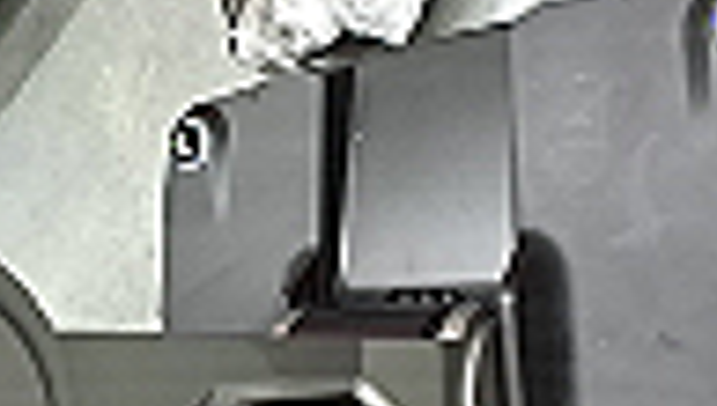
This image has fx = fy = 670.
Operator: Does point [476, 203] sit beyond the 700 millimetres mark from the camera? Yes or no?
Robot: No.
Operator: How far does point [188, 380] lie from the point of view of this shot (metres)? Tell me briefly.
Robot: Point [188, 380] lies at roughly 0.269 metres from the camera.
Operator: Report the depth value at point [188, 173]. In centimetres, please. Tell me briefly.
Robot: Point [188, 173] appears at a camera distance of 74.2 centimetres.
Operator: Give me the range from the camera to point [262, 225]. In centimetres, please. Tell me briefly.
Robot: In this image, the depth of point [262, 225] is roughly 67.3 centimetres.
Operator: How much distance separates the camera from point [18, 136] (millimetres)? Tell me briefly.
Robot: In camera coordinates, point [18, 136] has a depth of 1462 millimetres.
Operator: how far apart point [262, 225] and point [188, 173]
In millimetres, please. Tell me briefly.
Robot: Taking depth into account, point [262, 225] and point [188, 173] are 128 millimetres apart.
